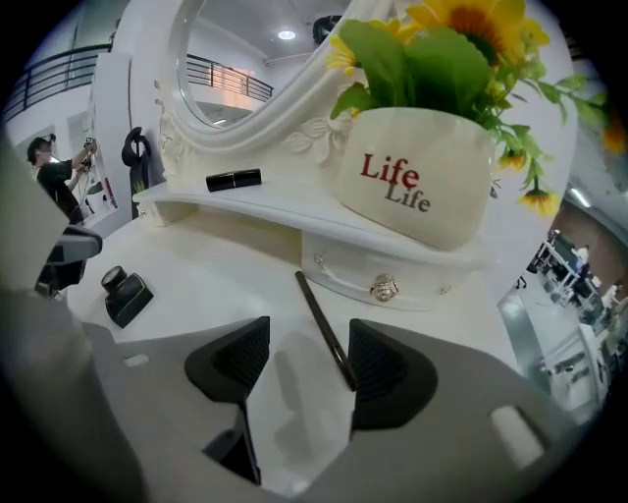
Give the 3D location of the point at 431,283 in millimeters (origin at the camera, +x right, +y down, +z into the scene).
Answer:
(102, 30, 106)

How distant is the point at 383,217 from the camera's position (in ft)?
0.298

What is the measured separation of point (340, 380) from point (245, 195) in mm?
199

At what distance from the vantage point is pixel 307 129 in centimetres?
17.5

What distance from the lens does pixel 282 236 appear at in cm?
25.1

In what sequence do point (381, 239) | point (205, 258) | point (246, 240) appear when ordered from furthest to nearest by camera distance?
point (246, 240) → point (205, 258) → point (381, 239)

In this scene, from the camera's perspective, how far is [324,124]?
0.542ft

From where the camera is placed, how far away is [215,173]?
26.9cm

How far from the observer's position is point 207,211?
0.336 meters

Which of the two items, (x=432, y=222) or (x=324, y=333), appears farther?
(x=324, y=333)

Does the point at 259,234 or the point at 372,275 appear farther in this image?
the point at 259,234

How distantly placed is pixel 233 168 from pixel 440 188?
12.52 inches

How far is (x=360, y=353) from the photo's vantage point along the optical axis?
7.4 centimetres

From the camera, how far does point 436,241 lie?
0.075 metres

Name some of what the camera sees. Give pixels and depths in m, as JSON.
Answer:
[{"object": "pencil", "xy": [317, 313], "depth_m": 0.138}]

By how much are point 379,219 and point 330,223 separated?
0.034 meters

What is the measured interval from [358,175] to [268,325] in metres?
0.122

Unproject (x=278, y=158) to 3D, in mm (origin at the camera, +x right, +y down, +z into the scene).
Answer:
(-55, -144, 215)
